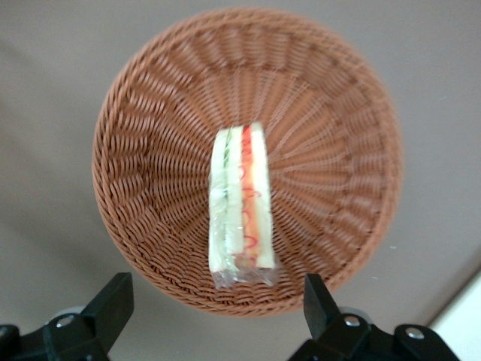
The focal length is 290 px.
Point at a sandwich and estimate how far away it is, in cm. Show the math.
Pixel: (240, 207)
Opposite edges: (209, 210), (270, 203)
Size in the image = sqrt((270 - 209)^2 + (210 - 203)^2) = 61 px
Real size: about 5.0 cm
Depth = focal length * real size / size in the image = 290 * 5.0 / 61 = 23.8 cm
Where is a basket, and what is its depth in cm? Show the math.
Pixel: (151, 113)
Opposite edges: (92, 162), (400, 162)
Size in the image = 400 - 92 = 308 px
Real size: about 28.9 cm
Depth = focal length * real size / size in the image = 290 * 28.9 / 308 = 27.2 cm
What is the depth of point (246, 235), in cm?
22.1
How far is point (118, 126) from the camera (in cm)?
27.6
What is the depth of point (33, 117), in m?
0.33
